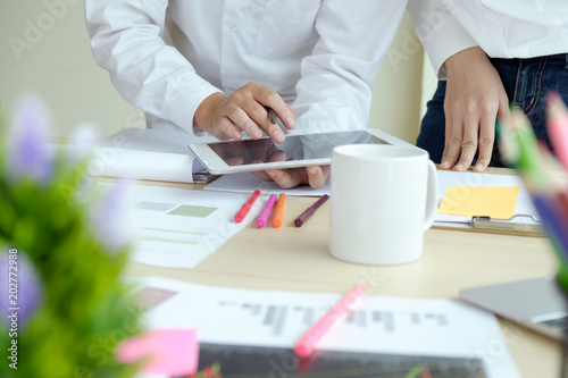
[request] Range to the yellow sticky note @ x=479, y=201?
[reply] ~0.933 metres
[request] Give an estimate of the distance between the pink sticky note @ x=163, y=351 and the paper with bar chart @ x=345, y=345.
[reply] ~0.125 metres
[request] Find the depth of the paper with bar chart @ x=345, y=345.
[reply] ~0.628 metres
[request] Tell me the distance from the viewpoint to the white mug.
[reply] ~0.744 metres
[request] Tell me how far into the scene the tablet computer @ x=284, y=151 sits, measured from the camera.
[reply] ~0.994 metres
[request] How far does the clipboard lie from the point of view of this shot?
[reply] ~0.857 metres
